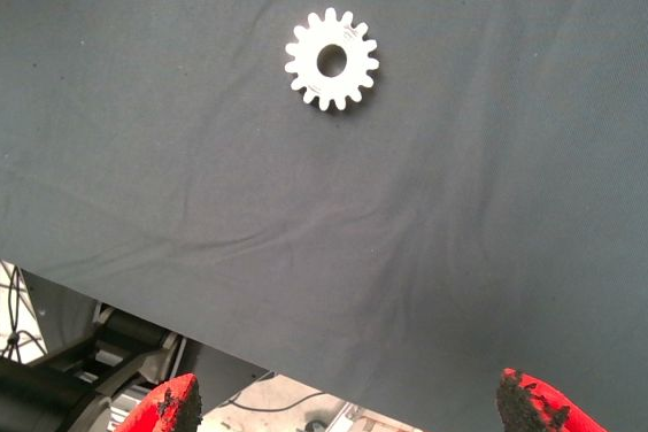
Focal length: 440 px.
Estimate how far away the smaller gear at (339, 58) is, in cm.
25.4
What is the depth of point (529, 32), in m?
0.252
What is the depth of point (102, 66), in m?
0.273
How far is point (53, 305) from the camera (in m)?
0.992
